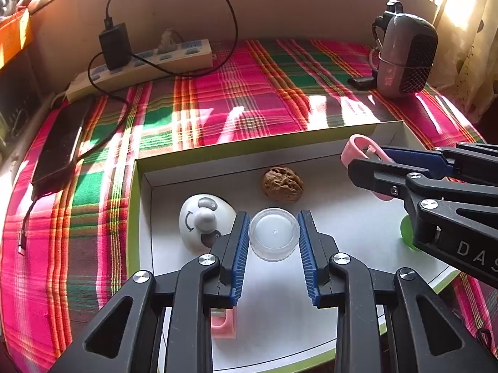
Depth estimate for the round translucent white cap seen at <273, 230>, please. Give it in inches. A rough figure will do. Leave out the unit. 4
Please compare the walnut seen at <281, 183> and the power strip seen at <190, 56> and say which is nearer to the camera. walnut
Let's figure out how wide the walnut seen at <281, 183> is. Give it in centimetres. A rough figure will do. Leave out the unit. 3
